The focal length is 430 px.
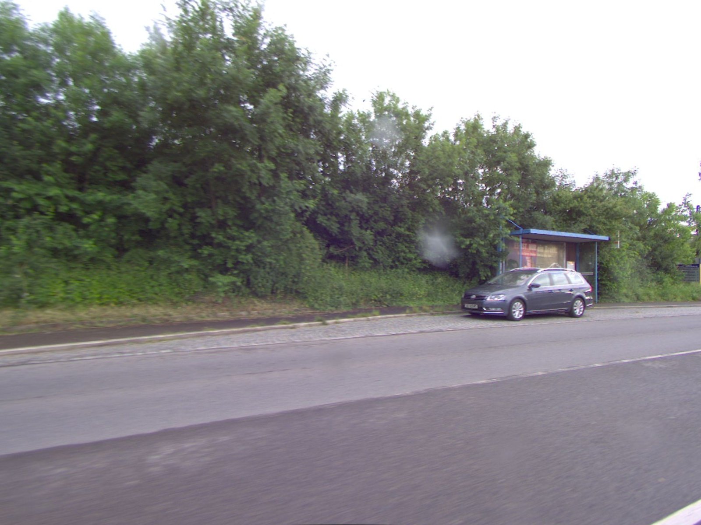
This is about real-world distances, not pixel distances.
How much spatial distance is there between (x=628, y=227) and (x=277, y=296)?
67.3 feet

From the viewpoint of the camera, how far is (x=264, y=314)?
36.7ft

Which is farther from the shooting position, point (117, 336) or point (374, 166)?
point (374, 166)

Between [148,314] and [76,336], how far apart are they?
282 centimetres

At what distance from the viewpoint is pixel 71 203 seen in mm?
10526

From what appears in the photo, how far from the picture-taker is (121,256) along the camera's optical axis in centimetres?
1138

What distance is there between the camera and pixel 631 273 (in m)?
23.3

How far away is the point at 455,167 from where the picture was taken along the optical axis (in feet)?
53.1

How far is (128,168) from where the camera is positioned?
11.9m

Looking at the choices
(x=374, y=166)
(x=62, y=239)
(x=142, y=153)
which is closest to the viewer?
(x=62, y=239)

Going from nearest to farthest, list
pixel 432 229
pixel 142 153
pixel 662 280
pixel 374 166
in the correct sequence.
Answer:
pixel 142 153, pixel 374 166, pixel 432 229, pixel 662 280

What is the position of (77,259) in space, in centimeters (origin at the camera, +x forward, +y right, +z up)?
(1042, -663, 6)

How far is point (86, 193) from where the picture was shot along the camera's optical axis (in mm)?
10539

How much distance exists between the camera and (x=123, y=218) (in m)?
11.6

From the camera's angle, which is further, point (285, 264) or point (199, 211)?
point (285, 264)

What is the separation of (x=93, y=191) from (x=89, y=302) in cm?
257

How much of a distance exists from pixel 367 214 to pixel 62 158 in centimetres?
976

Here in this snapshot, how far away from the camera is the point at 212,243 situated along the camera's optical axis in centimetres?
1278

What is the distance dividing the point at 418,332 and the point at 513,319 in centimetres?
402

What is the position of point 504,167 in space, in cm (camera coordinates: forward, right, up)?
(1894, 671, 397)

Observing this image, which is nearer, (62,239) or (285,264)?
(62,239)

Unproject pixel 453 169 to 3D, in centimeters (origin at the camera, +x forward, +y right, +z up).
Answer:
(1691, 401, 350)

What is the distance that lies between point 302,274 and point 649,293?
18148 mm
